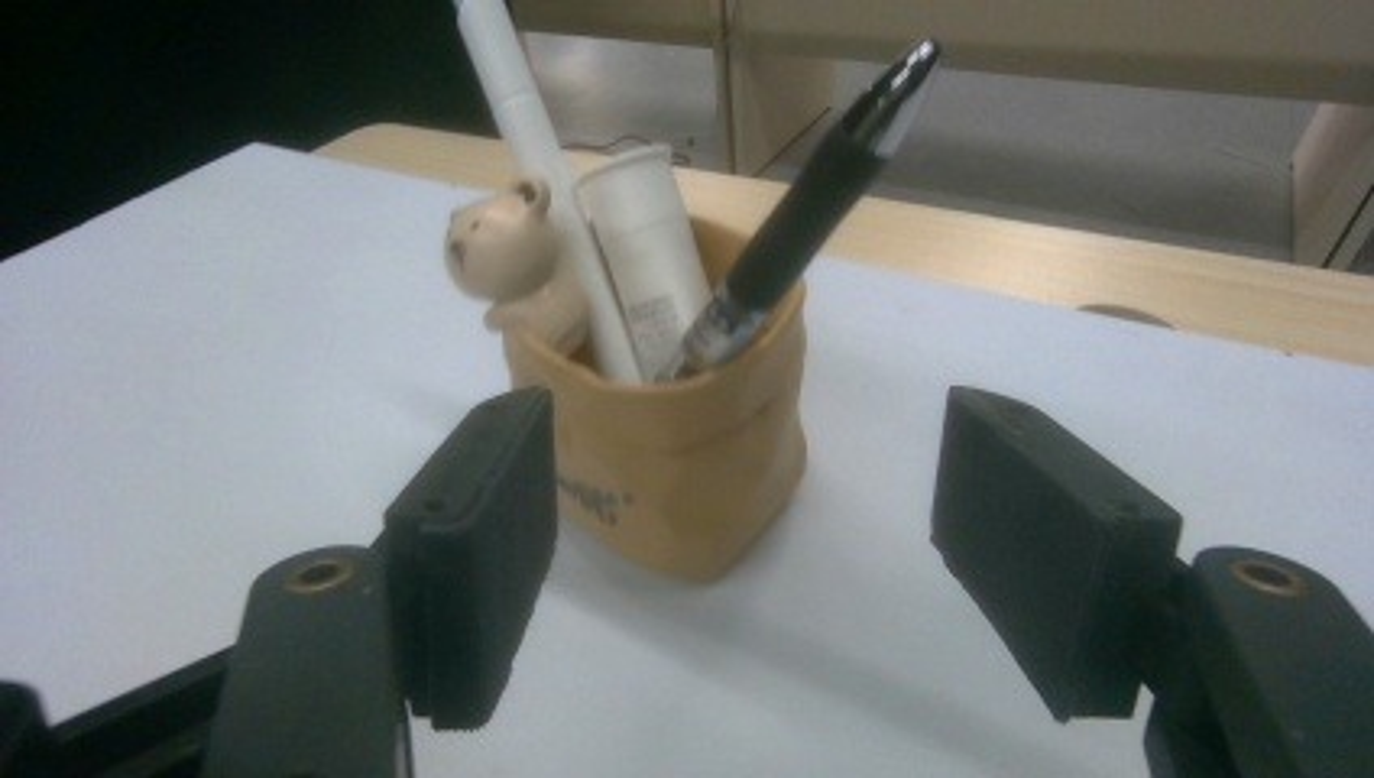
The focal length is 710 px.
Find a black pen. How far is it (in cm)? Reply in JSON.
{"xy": [860, 141], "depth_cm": 11.8}
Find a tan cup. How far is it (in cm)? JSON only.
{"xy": [685, 448], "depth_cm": 16.2}
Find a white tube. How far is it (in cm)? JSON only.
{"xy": [507, 82], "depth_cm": 17.4}
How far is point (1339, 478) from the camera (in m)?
0.208
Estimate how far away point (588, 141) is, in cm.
202.9
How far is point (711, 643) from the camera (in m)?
0.187
